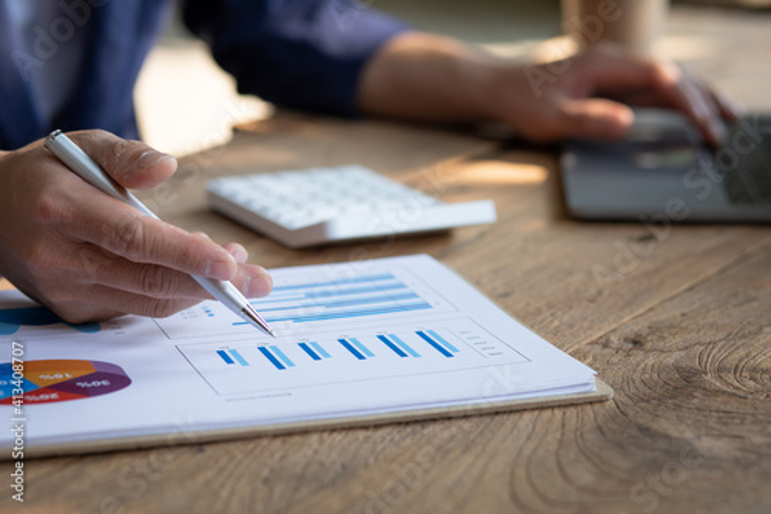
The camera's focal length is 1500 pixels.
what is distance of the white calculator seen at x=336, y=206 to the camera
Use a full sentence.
The distance from the camera to the white calculator seen at x=336, y=206 is 838 millimeters.
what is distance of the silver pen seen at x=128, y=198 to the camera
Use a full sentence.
The distance from the camera to the silver pen seen at x=128, y=198 is 671 millimeters.
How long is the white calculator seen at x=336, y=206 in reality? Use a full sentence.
A ruler laid along the white calculator seen at x=336, y=206 would read about 160 millimeters.
